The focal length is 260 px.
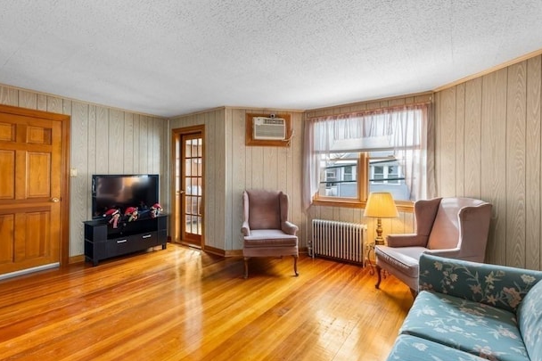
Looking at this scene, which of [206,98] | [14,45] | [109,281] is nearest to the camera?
[14,45]

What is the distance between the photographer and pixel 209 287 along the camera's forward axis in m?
2.93

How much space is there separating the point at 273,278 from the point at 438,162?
2.47 meters

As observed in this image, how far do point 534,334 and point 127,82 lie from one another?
12.6 feet

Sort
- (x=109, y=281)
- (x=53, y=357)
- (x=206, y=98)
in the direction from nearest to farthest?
(x=53, y=357) → (x=109, y=281) → (x=206, y=98)

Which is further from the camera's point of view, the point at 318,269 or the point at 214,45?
the point at 318,269

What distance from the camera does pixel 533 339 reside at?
1.20 metres

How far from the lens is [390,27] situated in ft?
6.20

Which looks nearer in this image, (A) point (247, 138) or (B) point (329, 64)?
(B) point (329, 64)

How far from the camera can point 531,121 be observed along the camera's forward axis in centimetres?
238

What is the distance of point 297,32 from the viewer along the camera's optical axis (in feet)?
6.42

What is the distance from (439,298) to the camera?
170 centimetres

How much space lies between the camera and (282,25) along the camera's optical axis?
1.86 metres

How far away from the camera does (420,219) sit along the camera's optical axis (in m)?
3.01

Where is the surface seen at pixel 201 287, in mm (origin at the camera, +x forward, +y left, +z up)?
(2928, 776, -1200)

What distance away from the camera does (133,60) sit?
2.40m

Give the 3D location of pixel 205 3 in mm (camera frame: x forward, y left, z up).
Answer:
(1621, 403, 1087)

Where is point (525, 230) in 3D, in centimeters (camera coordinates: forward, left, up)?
(241, -230, -45)

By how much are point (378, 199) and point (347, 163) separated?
0.87 meters

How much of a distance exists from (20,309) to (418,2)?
4016 mm

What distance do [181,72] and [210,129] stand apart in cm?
156

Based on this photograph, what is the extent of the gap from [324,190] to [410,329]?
9.29 ft

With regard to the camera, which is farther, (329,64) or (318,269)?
(318,269)
